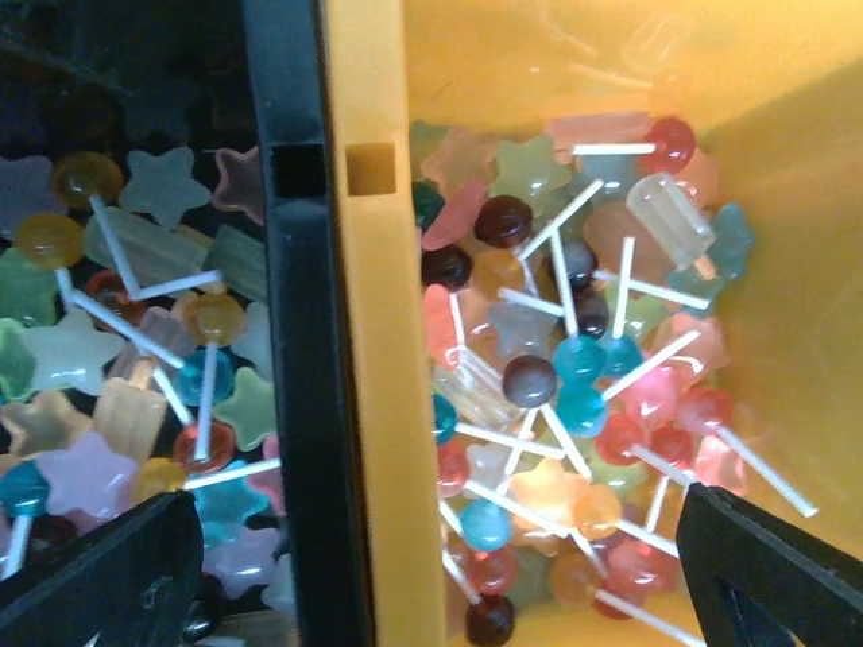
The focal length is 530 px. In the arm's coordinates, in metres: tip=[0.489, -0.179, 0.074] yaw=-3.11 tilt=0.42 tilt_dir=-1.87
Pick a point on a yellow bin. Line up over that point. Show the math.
Yellow bin: at (771, 101)
Going straight down, the gripper lands at: (440, 520)
Gap right in the image ≈ 0.090 m
Gap up in the image ≈ 0.089 m
Image right, in the arm's axes = (cos(yaw), sin(yaw)) = (cos(-3.11), sin(-3.11)) = (-1.000, -0.032)
Image up, in the arm's axes = (-sin(yaw), cos(yaw)) = (0.032, -1.000)
Move = gap right × image right + gap up × image up = 0.090 × (-1.000, -0.032) + 0.089 × (0.032, -1.000) = (-0.087, -0.092) m
Target = tip + move = (0.489, -0.179) + (-0.087, -0.092) = (0.402, -0.271) m
Length of the move = √((-0.087)² + (-0.092)²) = 0.127 m
Lined up before the move (within 0.02 m)? 0.127 ≥ 0.02, so no
